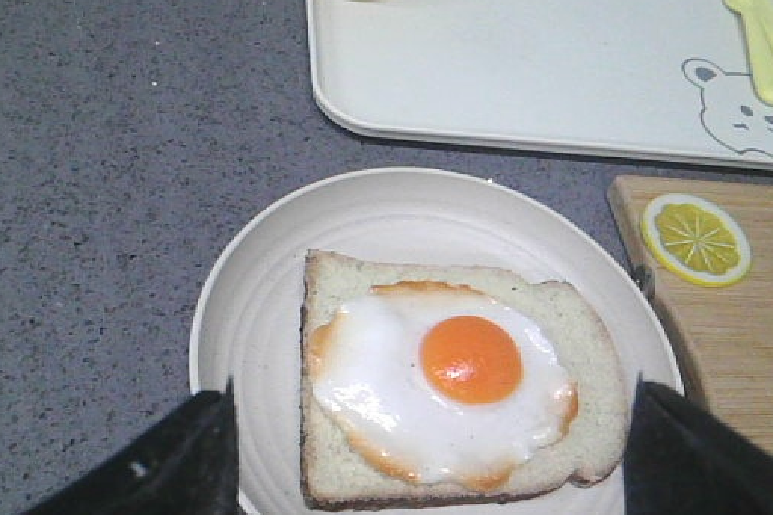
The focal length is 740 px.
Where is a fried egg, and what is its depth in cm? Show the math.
Pixel: (446, 385)
Edges: (371, 291), (511, 470)
Size in pixels = sqrt((511 - 371)**2 + (470 - 291)**2) = 227 px
Real size ~ 8.9 cm
Depth = focal length * real size / size in pixels = 740 * 8.9 / 227 = 29.0 cm
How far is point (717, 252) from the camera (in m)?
0.378
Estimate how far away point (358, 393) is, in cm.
27.4
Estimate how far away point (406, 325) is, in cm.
29.7
